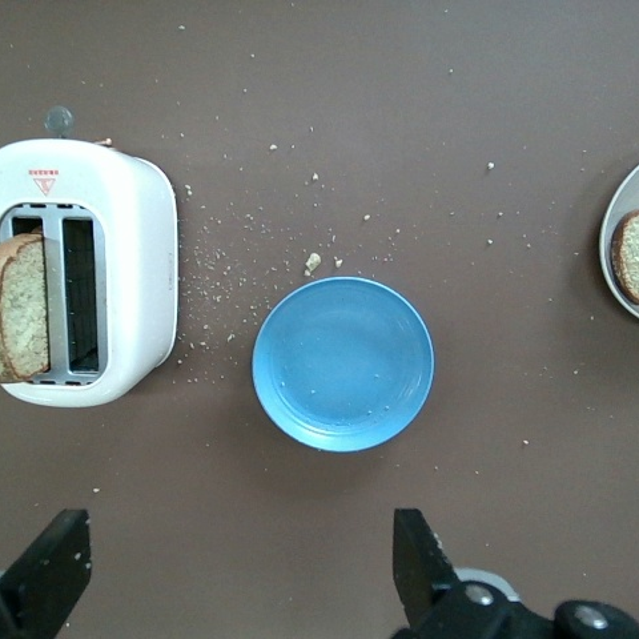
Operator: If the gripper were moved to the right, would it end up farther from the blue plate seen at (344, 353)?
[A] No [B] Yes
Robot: [A]
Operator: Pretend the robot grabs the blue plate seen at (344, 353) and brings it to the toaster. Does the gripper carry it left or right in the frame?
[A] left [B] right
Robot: [A]
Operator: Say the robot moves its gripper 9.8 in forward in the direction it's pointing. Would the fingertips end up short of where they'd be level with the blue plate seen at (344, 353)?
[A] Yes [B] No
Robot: [A]
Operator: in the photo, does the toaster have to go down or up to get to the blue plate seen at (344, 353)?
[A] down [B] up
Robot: [A]
